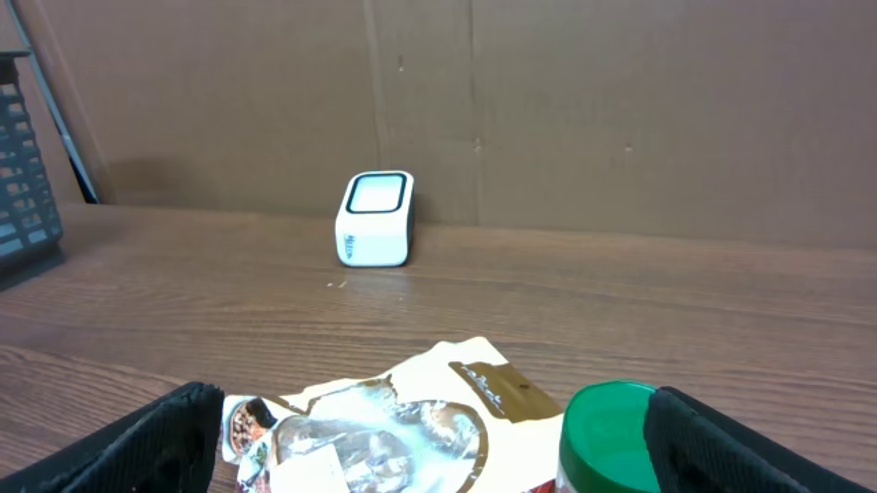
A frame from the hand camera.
The green-lidded jar: lateral and vertical shift needed to align the TCP?
1: right 3 inches; down 4 inches
2: right 3 inches; up 4 inches
3: left 3 inches; up 4 inches
4: left 3 inches; down 4 inches

1: right 3 inches; down 4 inches

What's the approach distance from the fingertips to the green-lidded jar?
1: 3 inches
2: 5 inches
3: 17 inches
4: 9 inches

1: 3 inches

